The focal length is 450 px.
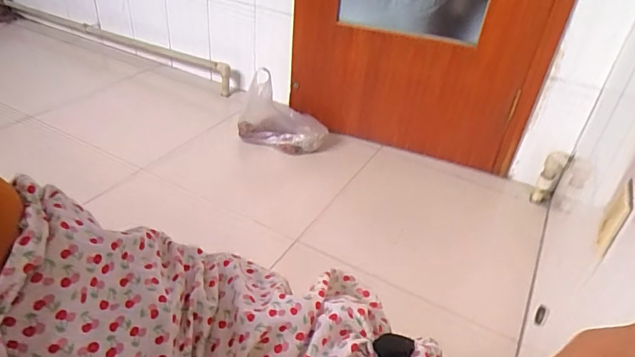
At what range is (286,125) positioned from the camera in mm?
1725

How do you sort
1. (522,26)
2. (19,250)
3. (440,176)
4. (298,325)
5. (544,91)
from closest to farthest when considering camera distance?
(19,250)
(298,325)
(522,26)
(544,91)
(440,176)

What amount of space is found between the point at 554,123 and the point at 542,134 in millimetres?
54

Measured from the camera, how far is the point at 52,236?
0.749ft

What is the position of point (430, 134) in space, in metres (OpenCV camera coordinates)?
(0.434, -0.172, 1.757)

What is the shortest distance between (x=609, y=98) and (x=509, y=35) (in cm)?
35.1

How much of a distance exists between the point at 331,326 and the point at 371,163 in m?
1.45

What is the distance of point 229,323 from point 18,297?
0.12 m

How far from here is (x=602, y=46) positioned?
1315 millimetres

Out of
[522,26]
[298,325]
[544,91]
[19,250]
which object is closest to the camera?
[19,250]

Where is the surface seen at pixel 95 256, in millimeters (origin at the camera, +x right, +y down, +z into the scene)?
(-120, 42, 242)

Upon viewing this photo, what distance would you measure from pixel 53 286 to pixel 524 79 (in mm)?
1515

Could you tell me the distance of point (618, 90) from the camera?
4.450 ft

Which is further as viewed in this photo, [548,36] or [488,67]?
[488,67]

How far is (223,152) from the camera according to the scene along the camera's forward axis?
1.81m

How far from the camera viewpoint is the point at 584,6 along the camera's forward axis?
49.03 inches

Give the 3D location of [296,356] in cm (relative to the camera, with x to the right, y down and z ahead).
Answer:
(-1.3, 10.8, 27.6)

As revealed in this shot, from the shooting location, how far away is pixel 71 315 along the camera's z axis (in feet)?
0.74

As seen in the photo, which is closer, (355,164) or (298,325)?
(298,325)

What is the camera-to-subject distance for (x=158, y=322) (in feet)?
0.84

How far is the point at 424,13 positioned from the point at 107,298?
1462 mm

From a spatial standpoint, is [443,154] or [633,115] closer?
[633,115]

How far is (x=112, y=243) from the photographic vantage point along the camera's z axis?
0.25m
